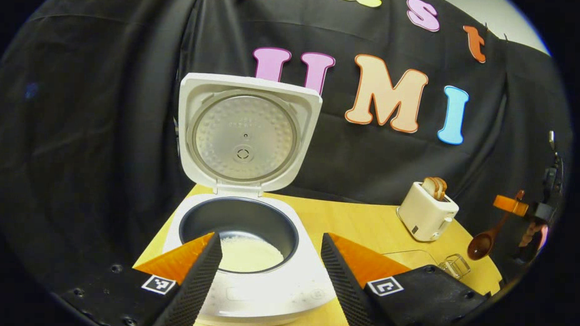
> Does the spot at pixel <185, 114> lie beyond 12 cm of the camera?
Yes.
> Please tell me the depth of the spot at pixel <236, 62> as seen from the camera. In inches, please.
The spot at pixel <236, 62> sits 25.2 in from the camera.
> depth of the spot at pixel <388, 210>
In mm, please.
The spot at pixel <388, 210> has a depth from the camera of 712 mm.
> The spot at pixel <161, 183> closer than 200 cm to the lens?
Yes.
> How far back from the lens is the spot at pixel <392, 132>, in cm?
The distance between the lens and the spot at pixel <392, 132> is 70.5 cm.
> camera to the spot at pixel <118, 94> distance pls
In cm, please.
The camera is separated from the spot at pixel <118, 94> by 38.5 cm.
